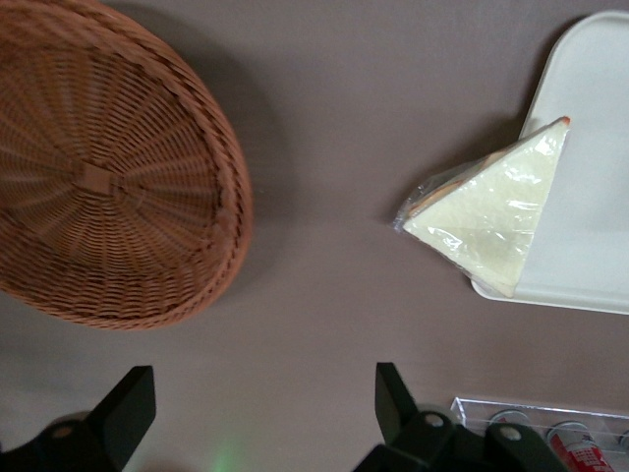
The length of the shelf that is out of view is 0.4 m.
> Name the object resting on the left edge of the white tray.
A wrapped triangular sandwich
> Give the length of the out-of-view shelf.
The shelf is 0.4 m long.
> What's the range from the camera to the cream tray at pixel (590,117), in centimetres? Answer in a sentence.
It's 32.5 cm away.
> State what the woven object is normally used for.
Holding or carrying items
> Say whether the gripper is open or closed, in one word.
Open
